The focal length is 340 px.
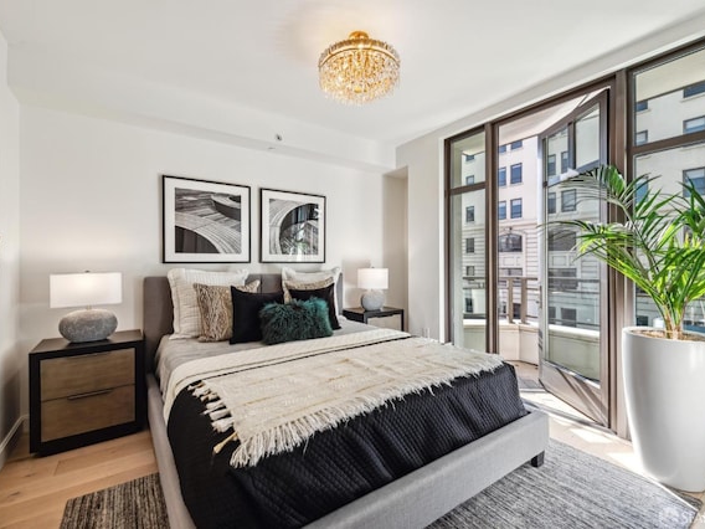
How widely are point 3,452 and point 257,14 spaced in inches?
122

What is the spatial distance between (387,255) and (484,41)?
107 inches

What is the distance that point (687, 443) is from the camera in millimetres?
1890

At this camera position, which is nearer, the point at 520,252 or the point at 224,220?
the point at 224,220

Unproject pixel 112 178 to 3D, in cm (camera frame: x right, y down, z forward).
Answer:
(-200, -72, 280)

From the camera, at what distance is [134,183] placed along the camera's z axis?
289cm

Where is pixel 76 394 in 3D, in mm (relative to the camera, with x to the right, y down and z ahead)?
(-1838, 862, 2229)

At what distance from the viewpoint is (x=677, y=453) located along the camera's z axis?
1.91m

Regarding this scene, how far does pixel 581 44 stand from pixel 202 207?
3.22m

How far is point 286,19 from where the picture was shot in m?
2.05

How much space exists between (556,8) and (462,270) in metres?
2.37

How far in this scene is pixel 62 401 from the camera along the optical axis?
218 centimetres

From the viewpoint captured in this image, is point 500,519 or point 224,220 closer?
point 500,519

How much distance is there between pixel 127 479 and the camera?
6.37ft

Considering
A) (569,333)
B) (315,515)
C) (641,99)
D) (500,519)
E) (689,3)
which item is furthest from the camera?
(569,333)

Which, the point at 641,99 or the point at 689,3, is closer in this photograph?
the point at 689,3

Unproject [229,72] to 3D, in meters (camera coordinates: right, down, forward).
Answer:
(-0.95, -1.47, 2.61)

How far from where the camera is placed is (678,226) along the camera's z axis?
1996 mm

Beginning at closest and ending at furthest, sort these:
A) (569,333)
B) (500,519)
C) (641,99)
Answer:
1. (500,519)
2. (641,99)
3. (569,333)

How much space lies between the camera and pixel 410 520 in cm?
137

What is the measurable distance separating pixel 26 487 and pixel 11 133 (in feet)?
7.47

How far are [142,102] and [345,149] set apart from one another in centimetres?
198

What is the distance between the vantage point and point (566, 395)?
301 centimetres
